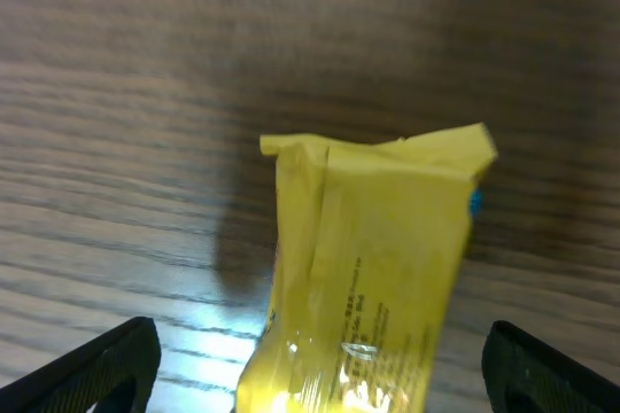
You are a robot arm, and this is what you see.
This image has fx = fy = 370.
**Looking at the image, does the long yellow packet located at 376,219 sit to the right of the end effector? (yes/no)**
Yes

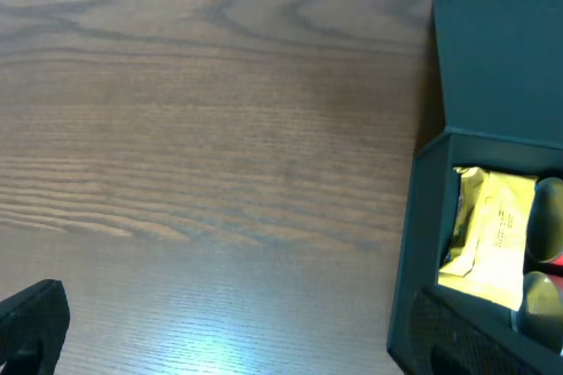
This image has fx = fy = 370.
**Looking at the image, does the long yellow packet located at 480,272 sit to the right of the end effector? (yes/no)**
Yes

